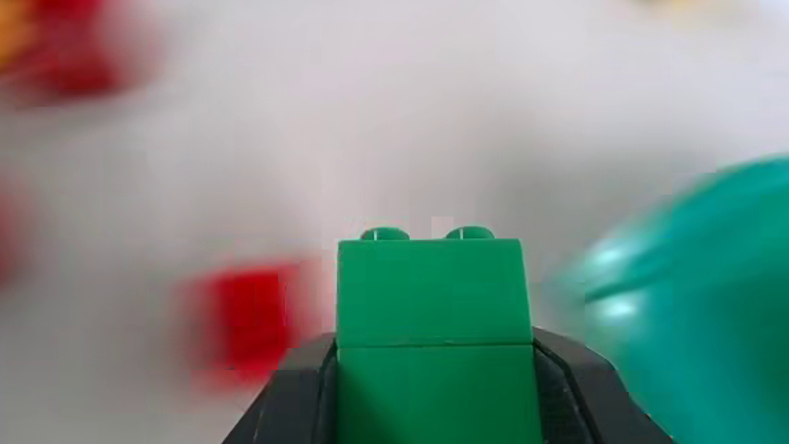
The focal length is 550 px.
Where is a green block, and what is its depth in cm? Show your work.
Pixel: (429, 414)
Edge pixels: (339, 416), (539, 412)
Size in pixels = √((539 − 339)² + (416 − 412)²) = 200 px
Physical size ≈ 3.1 cm
Distance = focal length × physical size / size in pixels = 550 × 3.1 / 200 = 8.5 cm
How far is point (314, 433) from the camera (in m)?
0.067
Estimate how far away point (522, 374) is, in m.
0.086
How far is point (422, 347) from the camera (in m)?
0.087
